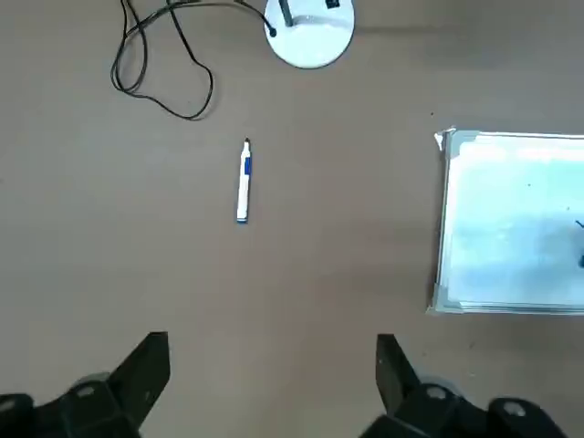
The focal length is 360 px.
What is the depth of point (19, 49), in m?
0.557
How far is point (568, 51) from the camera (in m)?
0.547
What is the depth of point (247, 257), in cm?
58.9
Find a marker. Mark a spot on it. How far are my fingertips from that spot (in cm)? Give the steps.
Where the fingertips would meet: pixel (274, 339), depth ≈ 15.6 cm
Marker: pixel (246, 154), depth ≈ 56.7 cm
Forward = object depth − fingertip depth = 56.7 − 15.6 = 41.1 cm
Right of the fingertips ≈ -6.6 cm
Down from the fingertips ≈ -16.2 cm
Straight-line distance = √(forward² + right² + down²) = √(41.1² + (-6.6)² + (-16.2)²) = 44.7 cm
